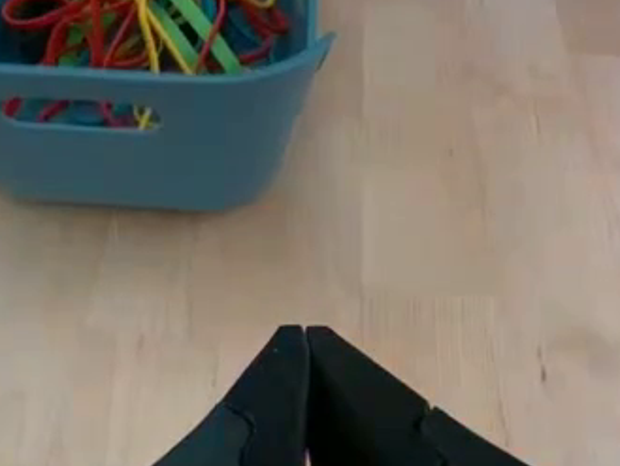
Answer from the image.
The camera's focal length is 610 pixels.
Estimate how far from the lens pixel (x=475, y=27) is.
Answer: 307 mm
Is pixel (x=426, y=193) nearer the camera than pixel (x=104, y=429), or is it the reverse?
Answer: Pixel (x=104, y=429)
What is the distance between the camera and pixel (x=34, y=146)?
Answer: 183 mm
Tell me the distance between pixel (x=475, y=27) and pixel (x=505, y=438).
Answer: 197 mm
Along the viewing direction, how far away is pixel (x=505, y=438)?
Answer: 198 mm
